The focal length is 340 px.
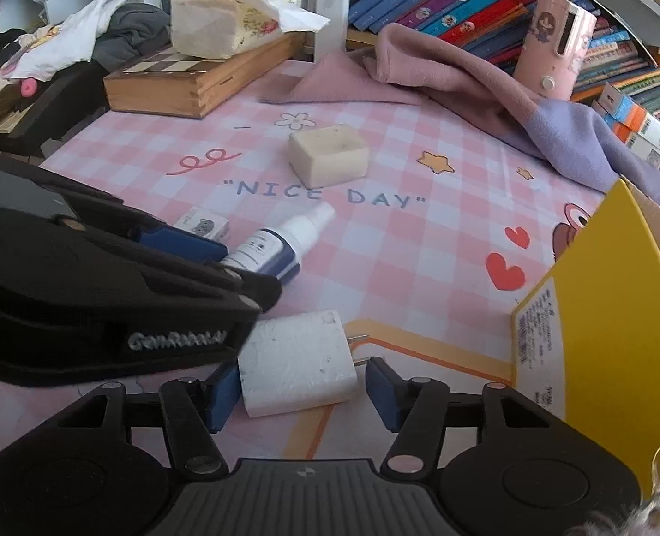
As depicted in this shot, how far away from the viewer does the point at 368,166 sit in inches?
10.46

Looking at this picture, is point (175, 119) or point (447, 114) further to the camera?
point (447, 114)

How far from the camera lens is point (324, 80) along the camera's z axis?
333mm

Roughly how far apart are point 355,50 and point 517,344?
0.442 meters

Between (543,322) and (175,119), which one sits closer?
(543,322)

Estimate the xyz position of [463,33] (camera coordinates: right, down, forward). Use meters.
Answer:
(0.204, -0.348, 0.398)

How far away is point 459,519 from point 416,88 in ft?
1.433

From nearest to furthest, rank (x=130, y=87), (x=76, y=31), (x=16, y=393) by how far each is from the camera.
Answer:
(x=16, y=393) → (x=130, y=87) → (x=76, y=31)

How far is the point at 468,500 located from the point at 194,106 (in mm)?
367

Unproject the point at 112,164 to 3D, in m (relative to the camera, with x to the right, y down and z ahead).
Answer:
(-0.201, -0.100, 0.267)

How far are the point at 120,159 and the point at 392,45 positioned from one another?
315 millimetres

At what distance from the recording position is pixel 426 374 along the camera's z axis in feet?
0.583

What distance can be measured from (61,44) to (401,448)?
0.657m

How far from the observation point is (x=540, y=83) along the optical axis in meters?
0.342

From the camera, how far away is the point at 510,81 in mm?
303

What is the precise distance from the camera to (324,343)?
0.497ft

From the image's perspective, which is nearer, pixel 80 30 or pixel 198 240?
pixel 198 240

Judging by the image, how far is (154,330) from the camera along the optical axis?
7.1 centimetres

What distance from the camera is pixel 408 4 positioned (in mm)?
396

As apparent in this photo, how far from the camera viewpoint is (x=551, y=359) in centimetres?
14.4

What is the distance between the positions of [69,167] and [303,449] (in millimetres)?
334

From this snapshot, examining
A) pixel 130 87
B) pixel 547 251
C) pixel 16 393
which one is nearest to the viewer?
pixel 16 393

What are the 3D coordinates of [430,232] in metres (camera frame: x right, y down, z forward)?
(0.073, -0.026, 0.244)
